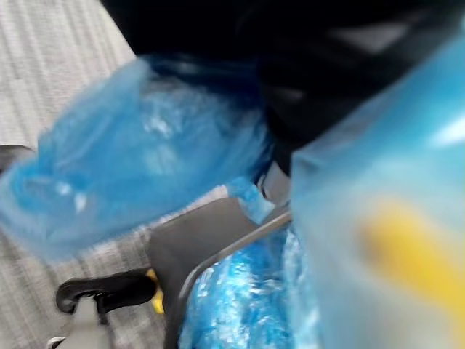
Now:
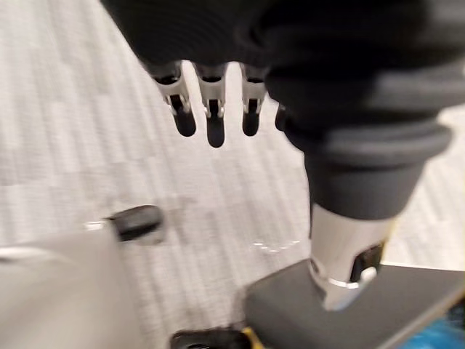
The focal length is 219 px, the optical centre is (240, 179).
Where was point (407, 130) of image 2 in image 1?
moved
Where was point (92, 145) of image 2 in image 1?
out of view
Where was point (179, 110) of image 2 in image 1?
moved
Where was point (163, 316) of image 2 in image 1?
[45, 268]
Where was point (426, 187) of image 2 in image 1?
hidden
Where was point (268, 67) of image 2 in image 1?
on the gripper
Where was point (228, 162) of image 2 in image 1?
hidden
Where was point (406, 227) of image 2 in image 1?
hidden
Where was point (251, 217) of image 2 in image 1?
hidden
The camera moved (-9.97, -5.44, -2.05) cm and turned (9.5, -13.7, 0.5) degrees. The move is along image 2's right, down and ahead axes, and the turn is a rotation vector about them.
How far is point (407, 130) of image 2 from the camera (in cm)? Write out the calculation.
Same point in image 1: it moved, so can't triangulate
Depth by eye ≈ 5.1 cm
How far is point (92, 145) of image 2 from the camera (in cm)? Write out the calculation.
Same point in image 1: out of view, so can't triangulate
Depth by eye ≈ 53.8 cm
